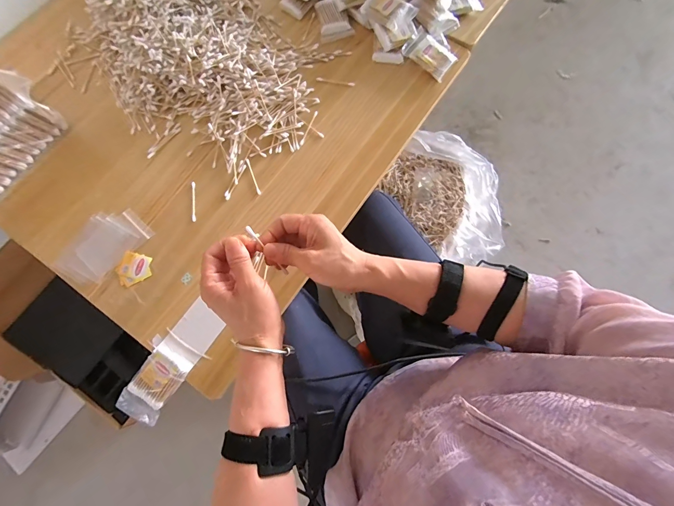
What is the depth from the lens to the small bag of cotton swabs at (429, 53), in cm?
62.1
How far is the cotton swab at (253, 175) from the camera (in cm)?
56.9
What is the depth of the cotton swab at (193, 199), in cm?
56.0
